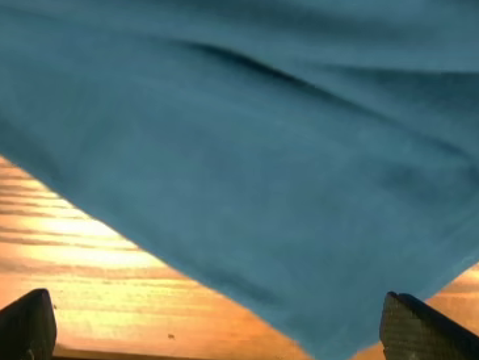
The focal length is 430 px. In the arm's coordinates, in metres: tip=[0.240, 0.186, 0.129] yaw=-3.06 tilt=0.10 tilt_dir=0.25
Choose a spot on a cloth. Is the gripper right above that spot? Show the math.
Cloth: at (314, 96)
Where the gripper would land: (254, 105)
Offset right in the image ≈ 0.031 m
Offset up in the image ≈ 0.006 m
Image right, in the arm's axes = (cos(yaw), sin(yaw)) = (cos(-3.06), sin(-3.06)) = (-0.997, -0.082)
Image up, in the arm's axes = (-sin(yaw), cos(yaw)) = (0.082, -0.997)
Move = offset right · image right + offset up · image up = 0.031 · (-0.997, -0.082) + 0.006 · (0.082, -0.997) = (-0.030, -0.009) m
Goal = tip + move = (0.240, 0.186) + (-0.030, -0.009) = (0.210, 0.177) m
Length of the move = √((-0.030)² + (-0.009)²) = 0.031 m
Lined up (within 0.02 m)? 0.031 ≥ 0.02, so no
